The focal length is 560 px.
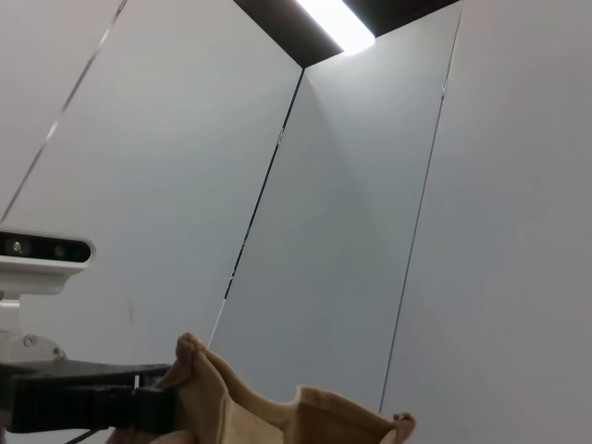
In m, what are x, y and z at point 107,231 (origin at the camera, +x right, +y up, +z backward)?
(-0.357, -0.015, -1.035)

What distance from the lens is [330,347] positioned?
94.1cm

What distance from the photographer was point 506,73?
3.078 feet

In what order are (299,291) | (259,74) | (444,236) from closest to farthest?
(444,236), (299,291), (259,74)

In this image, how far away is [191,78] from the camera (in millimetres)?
1222

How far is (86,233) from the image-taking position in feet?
3.297

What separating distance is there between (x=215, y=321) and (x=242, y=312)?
7.1 centimetres

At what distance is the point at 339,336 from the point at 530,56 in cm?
55.3

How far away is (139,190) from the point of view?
3.590 feet

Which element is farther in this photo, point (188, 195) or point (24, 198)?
point (188, 195)

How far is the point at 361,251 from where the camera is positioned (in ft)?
3.264

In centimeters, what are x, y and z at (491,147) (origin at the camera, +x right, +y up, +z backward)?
(29.9, 12.0, -88.9)

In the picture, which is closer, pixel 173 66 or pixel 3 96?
pixel 3 96

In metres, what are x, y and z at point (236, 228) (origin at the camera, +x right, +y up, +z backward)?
(-0.150, -0.013, -1.271)

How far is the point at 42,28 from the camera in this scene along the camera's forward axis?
984 mm

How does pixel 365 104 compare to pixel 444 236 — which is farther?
pixel 365 104

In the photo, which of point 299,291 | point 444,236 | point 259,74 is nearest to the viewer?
point 444,236

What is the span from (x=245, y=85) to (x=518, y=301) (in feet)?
2.796

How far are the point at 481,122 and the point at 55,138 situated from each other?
2.380 feet

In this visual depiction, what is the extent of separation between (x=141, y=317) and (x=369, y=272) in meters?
0.445

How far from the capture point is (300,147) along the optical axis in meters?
1.308

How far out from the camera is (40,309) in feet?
3.052

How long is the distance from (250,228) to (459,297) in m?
0.610
